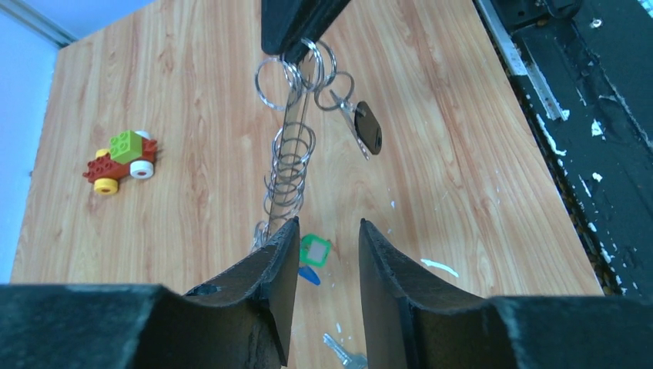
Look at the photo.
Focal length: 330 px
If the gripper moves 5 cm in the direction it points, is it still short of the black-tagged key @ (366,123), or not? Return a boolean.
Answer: true
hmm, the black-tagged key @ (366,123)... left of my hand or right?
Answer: right
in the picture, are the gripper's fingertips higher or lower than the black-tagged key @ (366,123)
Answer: lower
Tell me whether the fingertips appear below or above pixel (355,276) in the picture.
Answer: above
